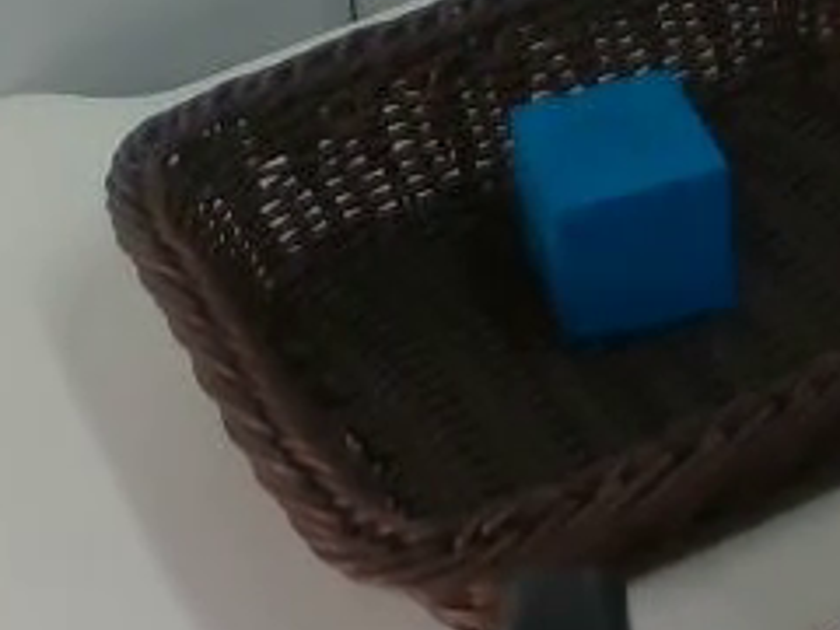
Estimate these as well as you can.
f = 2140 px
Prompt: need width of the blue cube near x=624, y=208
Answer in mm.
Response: about 58 mm

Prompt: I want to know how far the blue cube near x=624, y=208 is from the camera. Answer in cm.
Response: about 57.1 cm

